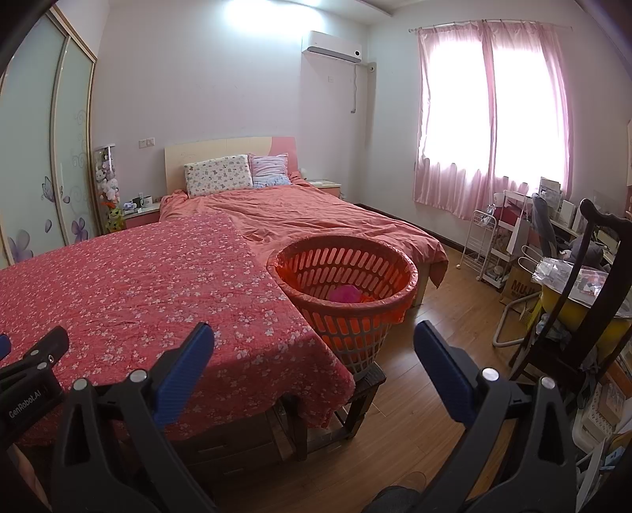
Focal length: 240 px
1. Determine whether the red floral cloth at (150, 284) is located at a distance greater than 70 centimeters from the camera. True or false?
False
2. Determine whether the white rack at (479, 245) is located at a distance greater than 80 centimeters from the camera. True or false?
True
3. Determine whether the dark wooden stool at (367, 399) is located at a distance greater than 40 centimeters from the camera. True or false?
True
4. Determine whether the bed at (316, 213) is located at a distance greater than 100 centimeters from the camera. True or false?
True
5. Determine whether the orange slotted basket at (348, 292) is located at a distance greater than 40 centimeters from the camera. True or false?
True
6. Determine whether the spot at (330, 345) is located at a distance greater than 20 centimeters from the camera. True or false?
True
